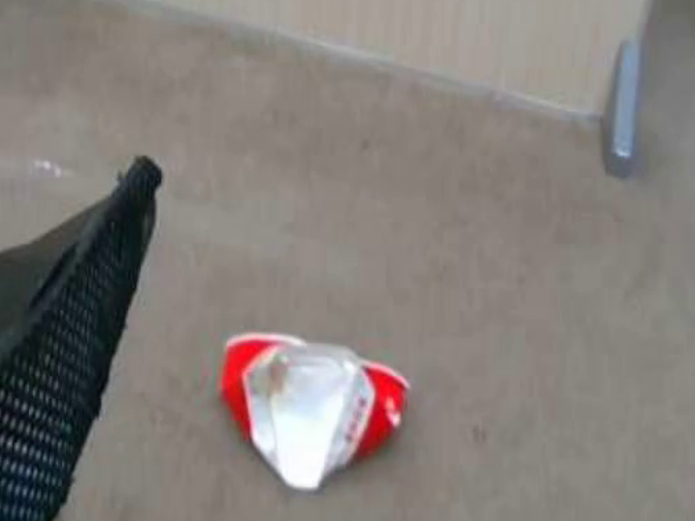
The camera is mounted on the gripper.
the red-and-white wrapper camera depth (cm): 55
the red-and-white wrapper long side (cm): 14
